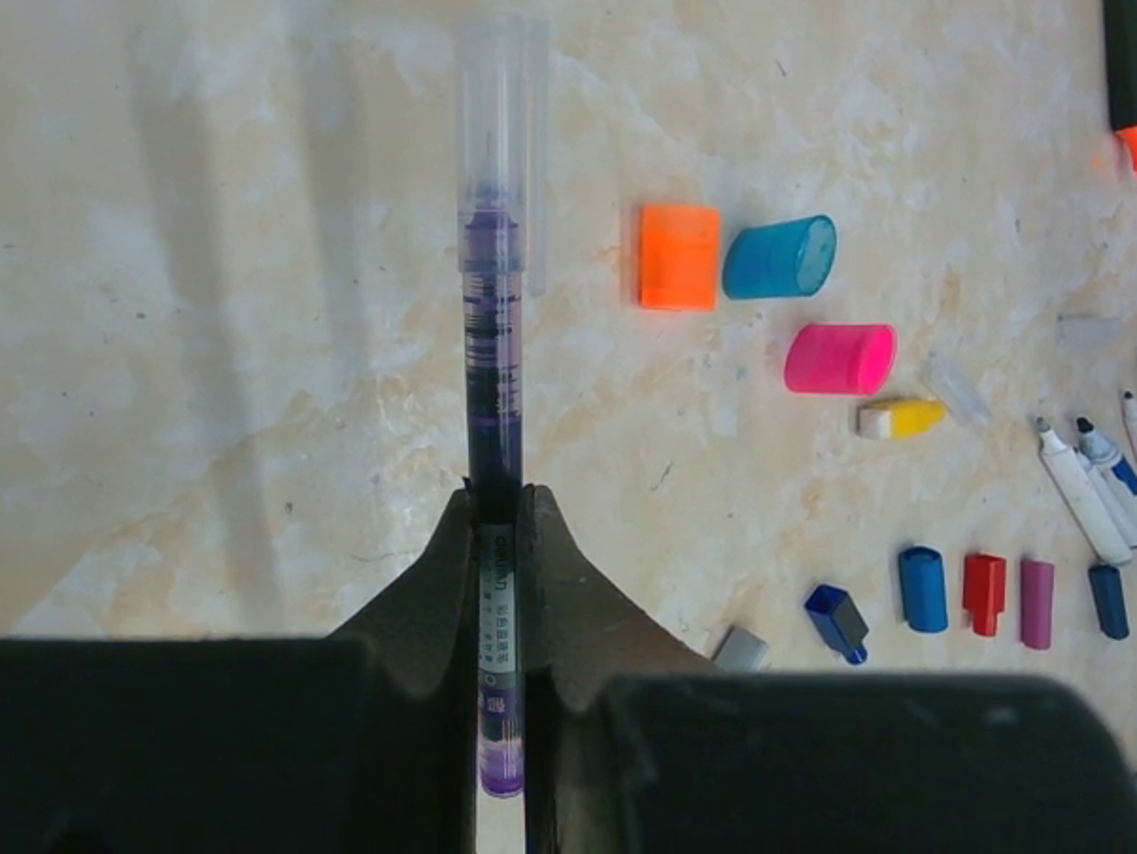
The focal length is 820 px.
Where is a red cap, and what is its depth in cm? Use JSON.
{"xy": [984, 565], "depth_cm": 34.6}
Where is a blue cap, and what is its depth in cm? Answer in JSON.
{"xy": [918, 560], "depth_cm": 32.1}
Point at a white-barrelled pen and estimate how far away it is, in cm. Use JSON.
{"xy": [1073, 484], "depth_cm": 38.0}
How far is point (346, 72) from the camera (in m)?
0.204
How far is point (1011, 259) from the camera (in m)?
0.356
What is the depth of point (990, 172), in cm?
34.5
